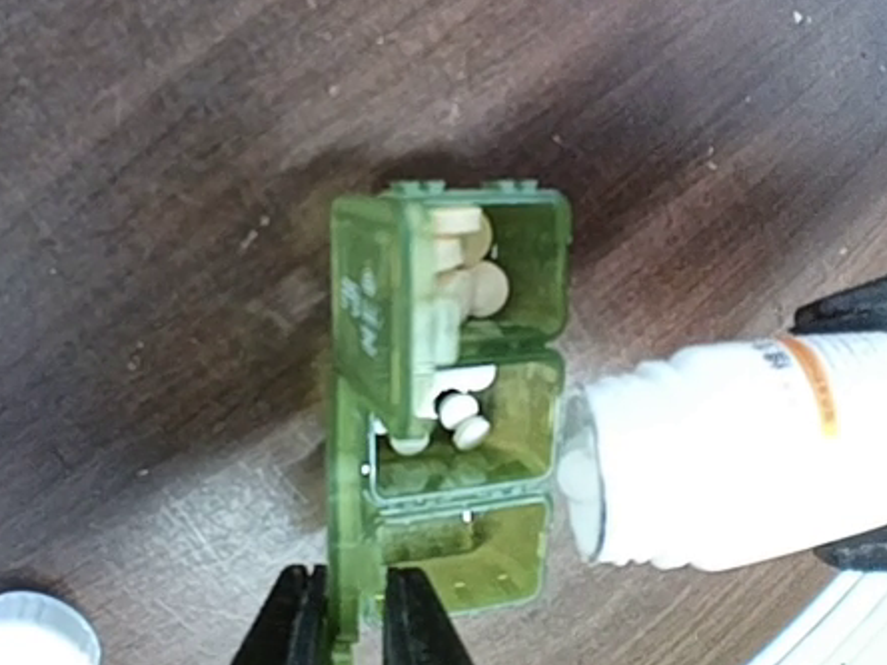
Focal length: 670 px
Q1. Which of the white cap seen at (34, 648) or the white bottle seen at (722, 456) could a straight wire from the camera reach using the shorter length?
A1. the white bottle

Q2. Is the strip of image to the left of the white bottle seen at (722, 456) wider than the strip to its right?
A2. yes

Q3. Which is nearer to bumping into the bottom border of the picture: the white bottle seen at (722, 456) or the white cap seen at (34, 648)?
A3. the white cap

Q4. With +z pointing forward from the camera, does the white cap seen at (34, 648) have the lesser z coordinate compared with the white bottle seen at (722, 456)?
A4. no

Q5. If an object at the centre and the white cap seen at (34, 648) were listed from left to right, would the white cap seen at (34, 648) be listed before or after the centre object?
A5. before

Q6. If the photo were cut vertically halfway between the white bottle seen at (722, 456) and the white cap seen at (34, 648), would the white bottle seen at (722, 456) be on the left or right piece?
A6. right

